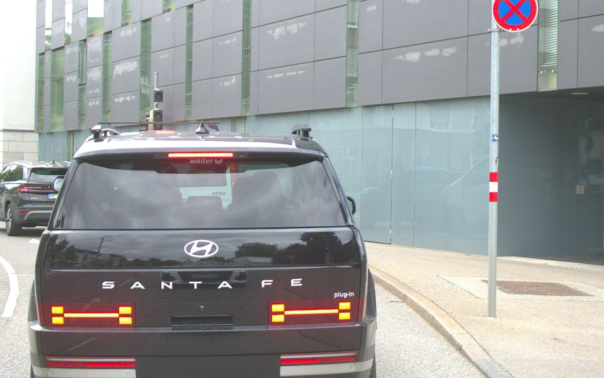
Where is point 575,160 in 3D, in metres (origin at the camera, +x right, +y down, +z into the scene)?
(4.85, -0.51, 21.27)

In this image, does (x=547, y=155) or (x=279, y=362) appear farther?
(x=547, y=155)

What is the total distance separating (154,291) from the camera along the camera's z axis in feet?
18.9

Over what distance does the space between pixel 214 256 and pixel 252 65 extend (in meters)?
24.6

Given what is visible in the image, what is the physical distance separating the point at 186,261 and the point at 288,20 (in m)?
23.0

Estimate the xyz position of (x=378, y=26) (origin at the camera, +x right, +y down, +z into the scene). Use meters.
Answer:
(1.56, -3.29, 24.35)

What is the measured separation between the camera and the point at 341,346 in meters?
5.88

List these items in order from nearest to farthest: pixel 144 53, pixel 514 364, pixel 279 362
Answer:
pixel 279 362, pixel 514 364, pixel 144 53

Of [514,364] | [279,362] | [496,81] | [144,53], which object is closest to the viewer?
[279,362]

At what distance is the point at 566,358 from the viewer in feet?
30.3

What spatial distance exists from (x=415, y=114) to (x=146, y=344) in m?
17.9

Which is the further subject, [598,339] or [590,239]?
[590,239]

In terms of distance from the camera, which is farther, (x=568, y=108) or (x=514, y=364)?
(x=568, y=108)

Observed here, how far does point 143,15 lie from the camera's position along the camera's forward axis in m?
37.8

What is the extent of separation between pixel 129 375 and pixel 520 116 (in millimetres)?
15799

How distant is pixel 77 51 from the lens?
44.8 meters

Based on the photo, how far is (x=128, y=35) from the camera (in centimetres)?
3926

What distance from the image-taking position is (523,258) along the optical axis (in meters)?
20.8

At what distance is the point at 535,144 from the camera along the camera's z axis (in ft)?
68.5

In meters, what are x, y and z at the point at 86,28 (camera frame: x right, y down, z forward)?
(-7.98, -5.89, 44.16)

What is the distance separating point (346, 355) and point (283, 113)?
22.6 metres

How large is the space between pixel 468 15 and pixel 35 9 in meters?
37.5

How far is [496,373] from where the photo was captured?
857 centimetres
